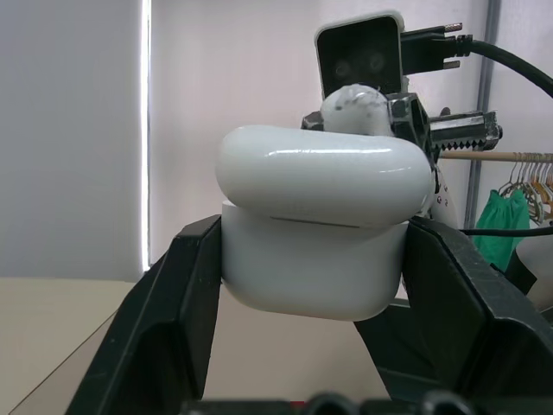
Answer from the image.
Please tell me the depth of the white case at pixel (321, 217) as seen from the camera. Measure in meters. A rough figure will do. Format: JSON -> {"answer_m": 0.08}
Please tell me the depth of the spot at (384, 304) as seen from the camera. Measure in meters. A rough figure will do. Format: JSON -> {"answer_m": 0.09}
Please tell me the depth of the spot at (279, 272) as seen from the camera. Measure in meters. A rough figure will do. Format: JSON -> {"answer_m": 0.09}
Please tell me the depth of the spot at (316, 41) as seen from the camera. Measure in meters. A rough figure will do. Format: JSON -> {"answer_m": 0.18}
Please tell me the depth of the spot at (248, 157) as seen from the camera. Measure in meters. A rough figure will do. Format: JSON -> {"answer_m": 0.08}
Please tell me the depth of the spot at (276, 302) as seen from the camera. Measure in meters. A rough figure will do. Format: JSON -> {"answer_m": 0.09}
